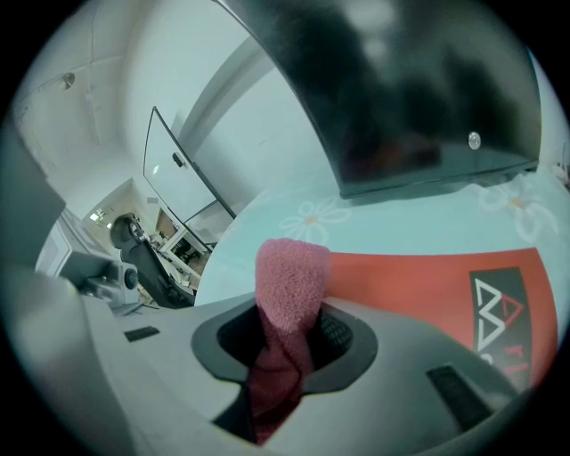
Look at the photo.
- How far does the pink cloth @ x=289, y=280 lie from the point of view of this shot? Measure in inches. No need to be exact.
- 3 inches
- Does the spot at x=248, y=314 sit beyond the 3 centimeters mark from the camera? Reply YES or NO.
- YES
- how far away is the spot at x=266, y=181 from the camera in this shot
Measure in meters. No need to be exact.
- 1.00 meters
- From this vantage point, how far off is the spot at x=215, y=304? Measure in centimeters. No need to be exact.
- 7 centimeters
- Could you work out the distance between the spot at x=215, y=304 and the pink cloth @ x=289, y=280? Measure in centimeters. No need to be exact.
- 5 centimeters
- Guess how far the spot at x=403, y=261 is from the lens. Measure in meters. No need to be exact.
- 0.08 meters
